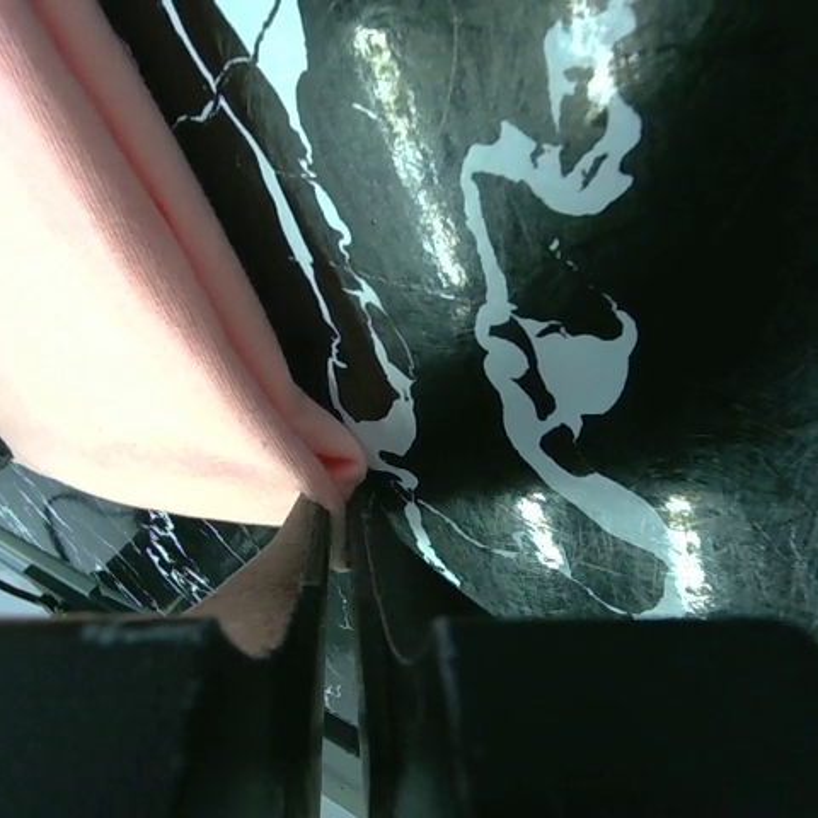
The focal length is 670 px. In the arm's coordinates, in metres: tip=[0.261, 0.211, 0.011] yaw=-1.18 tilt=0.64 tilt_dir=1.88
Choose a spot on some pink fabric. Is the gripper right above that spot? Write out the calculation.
Pink fabric: pixel (2, 208)
Where the gripper would land: (350, 491)
Offset right in the image ≈ -0.071 m
Offset up in the image ≈ 0.056 m
Image right, in the arm's axes = (cos(yaw), sin(yaw)) = (cos(-1.18), sin(-1.18)) = (0.381, -0.925)
Image up, in the arm's axes = (-sin(yaw), cos(yaw)) = (0.925, 0.381)
Move = offset right * image right + offset up * image up = -0.071 * (0.381, -0.925) + 0.056 * (0.925, 0.381) = (0.025, 0.087) m
New position = tip + move = (0.261, 0.211) + (0.025, 0.087) = (0.286, 0.298) m
Distance to move = sqrt(0.025^2 + 0.087^2) = 0.091 m
Lined up (within 0.02 m)? 0.091 >= 0.02, so no
